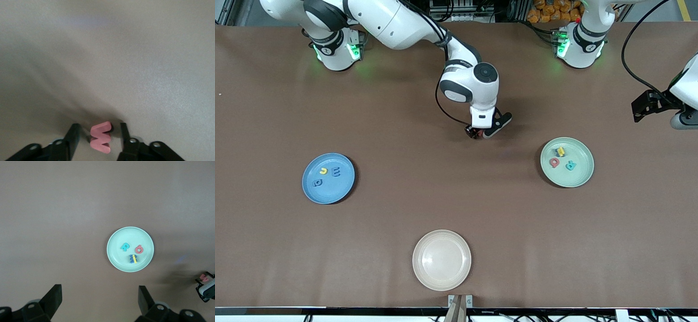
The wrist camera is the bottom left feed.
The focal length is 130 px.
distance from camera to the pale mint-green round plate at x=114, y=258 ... 59 cm
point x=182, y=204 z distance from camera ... 53 cm
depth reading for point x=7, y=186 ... 58 cm
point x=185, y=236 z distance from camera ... 55 cm
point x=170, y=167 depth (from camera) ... 51 cm
